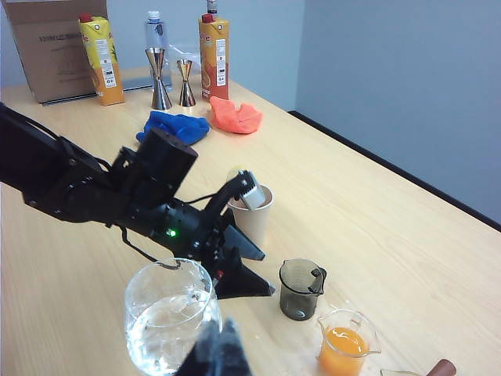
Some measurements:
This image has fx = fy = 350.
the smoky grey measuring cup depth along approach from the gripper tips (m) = 0.284
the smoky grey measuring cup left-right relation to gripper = right
